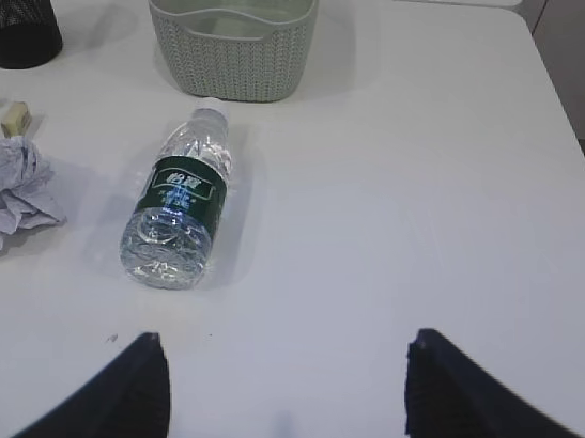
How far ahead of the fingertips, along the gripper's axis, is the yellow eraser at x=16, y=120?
0.374 m more.
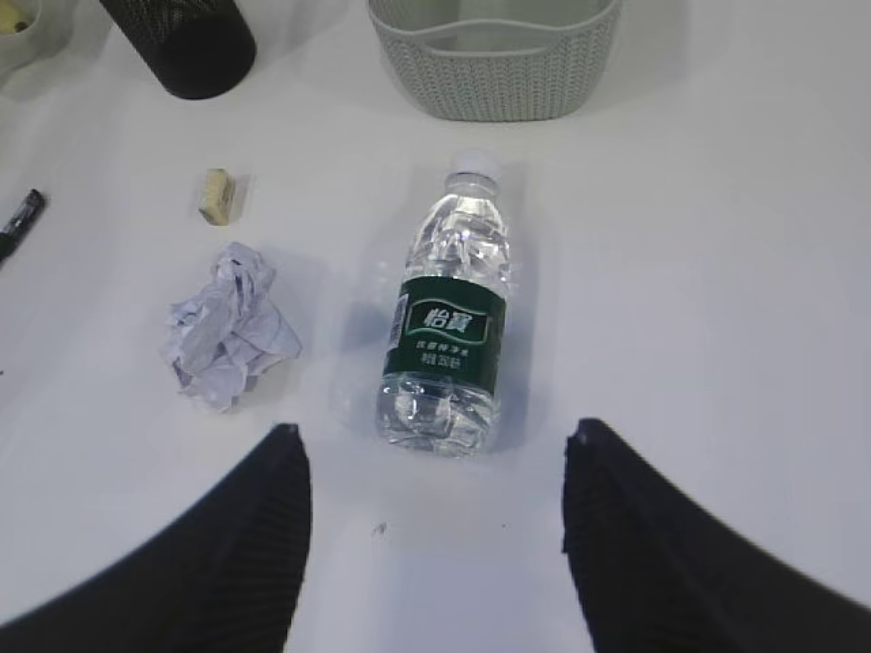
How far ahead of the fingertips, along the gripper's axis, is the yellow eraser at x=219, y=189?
0.340 m more.
